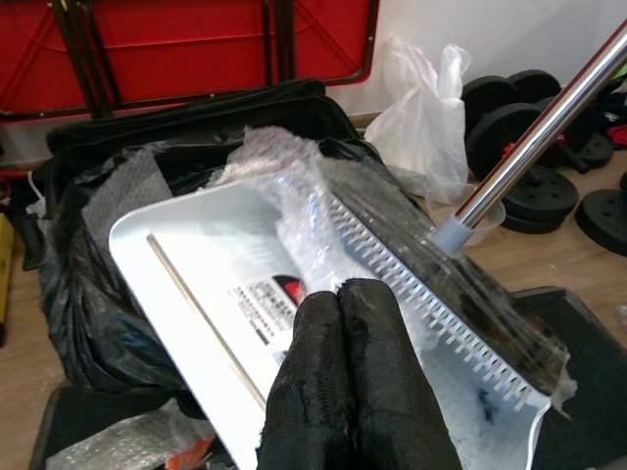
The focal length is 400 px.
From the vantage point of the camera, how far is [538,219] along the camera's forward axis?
889 millimetres

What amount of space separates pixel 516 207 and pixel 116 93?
911 millimetres

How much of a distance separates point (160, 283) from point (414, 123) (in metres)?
0.825

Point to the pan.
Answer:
(195,263)

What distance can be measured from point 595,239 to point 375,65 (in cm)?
67.6

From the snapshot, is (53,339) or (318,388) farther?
(53,339)

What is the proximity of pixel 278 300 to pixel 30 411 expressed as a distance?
590 mm

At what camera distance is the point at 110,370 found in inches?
15.98

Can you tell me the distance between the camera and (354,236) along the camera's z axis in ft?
0.889

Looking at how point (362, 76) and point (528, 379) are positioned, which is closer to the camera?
point (528, 379)

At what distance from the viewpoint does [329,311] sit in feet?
0.275

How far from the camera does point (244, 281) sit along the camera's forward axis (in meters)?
0.267

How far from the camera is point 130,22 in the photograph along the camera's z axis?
0.775 meters

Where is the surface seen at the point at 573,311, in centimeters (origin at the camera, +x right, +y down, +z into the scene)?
(49.3, 15.5, 76.9)

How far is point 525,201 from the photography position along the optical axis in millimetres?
892

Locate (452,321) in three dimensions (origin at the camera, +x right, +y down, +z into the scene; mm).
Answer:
(81, 55, 243)

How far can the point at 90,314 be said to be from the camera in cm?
41.7

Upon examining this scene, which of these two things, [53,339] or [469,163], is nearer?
[53,339]
